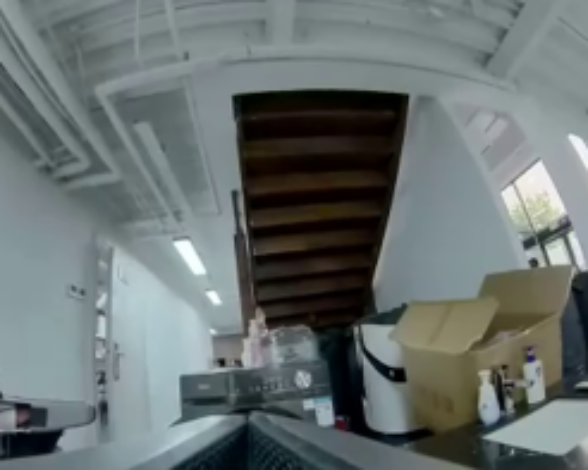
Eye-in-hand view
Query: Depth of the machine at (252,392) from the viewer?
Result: 83 cm
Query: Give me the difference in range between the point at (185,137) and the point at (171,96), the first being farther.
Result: 33 cm
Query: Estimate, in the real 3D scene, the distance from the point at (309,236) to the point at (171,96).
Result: 154 cm
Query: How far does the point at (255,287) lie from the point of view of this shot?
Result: 242 cm
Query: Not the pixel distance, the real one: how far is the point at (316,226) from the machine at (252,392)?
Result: 171 cm
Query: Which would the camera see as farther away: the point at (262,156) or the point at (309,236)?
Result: The point at (309,236)
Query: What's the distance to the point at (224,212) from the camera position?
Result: 264 cm
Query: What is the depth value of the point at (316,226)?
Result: 238 cm
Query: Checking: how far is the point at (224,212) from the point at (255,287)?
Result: 84 cm
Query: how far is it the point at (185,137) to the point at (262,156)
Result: 65 cm
